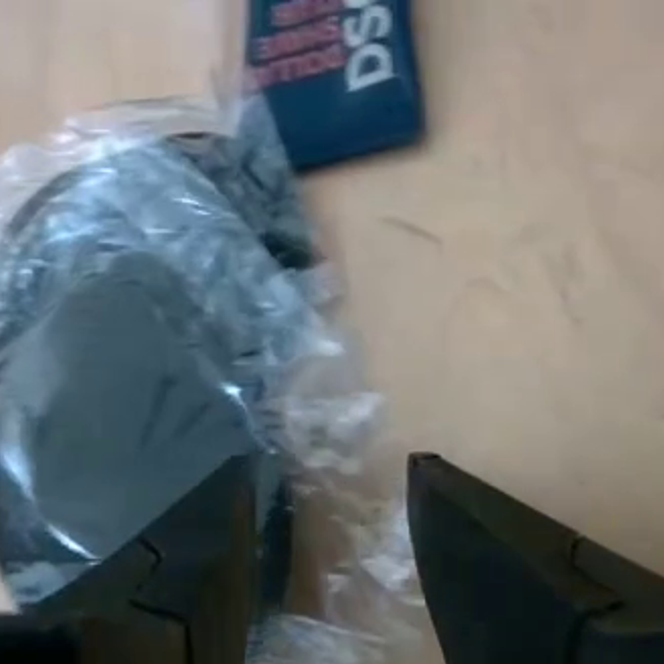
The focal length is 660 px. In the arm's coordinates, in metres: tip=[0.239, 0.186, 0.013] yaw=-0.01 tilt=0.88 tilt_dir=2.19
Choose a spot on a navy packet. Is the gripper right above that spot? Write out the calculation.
Navy packet: pixel (333, 51)
Spot straight below the gripper: (362, 486)
Gap right in the picture: about 0.003 m
Gap up in the picture: about 0.088 m
Picture right, in the arm's axes = (cos(yaw), sin(yaw)) = (cos(-0.01), sin(-0.01)) = (1.000, -0.010)
Picture up, in the arm's axes = (-sin(yaw), cos(yaw)) = (0.010, 1.000)
Move = gap right * picture right + gap up * picture up = 0.003 * (1.000, -0.010) + 0.088 * (0.010, 1.000) = (0.004, 0.088) m
New position = tip + move = (0.239, 0.186) + (0.004, 0.088) = (0.243, 0.274) m
Distance to move = sqrt(0.004^2 + 0.088^2) = 0.088 m
Lined up (within 0.02 m)? 0.088 >= 0.02, so no
